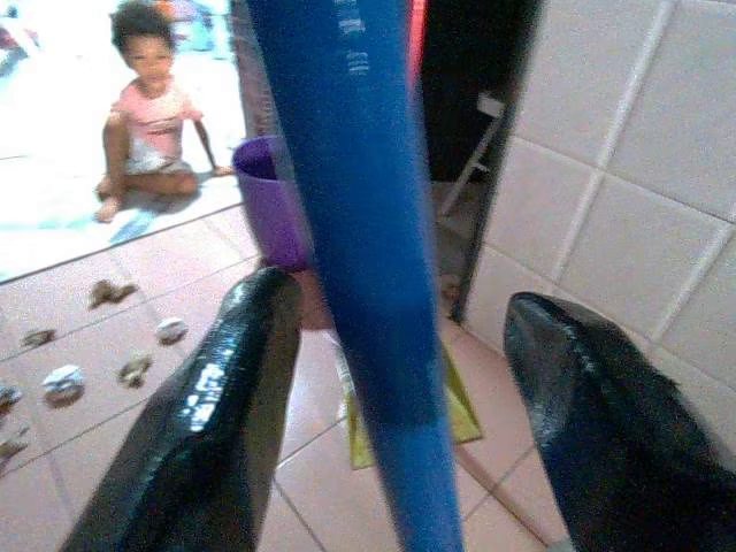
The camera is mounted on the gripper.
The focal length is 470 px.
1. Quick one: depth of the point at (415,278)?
84 mm
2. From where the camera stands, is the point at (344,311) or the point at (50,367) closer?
the point at (344,311)
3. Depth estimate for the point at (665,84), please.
666 mm
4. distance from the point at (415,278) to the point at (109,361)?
1052 mm
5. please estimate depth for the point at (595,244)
836 mm
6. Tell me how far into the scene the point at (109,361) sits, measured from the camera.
961 mm
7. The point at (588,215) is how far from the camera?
826 mm
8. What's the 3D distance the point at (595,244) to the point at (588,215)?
54 mm
